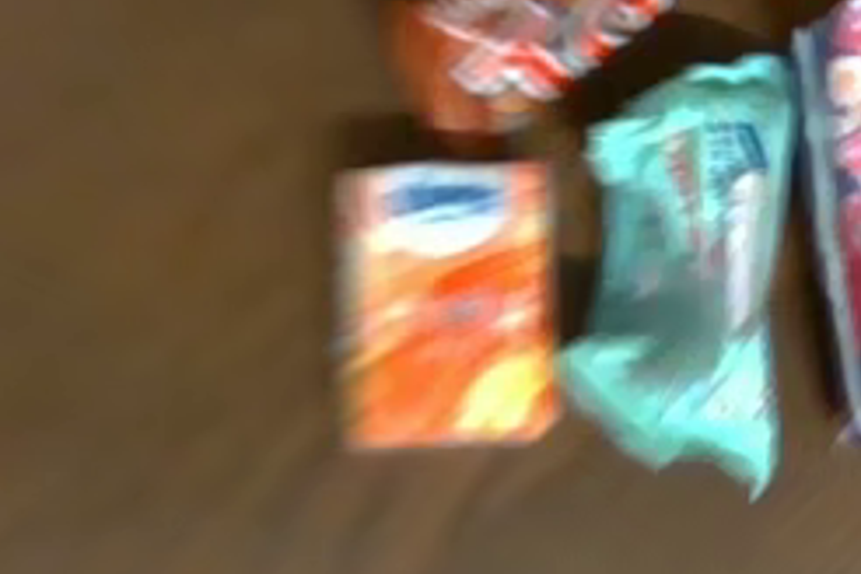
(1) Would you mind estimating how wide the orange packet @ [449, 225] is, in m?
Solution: approx. 0.054 m
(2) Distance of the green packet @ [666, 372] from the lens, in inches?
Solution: approx. 11.6 in
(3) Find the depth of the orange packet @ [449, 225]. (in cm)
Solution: approx. 29.9 cm
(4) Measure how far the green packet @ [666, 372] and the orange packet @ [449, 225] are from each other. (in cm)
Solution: approx. 6.9 cm
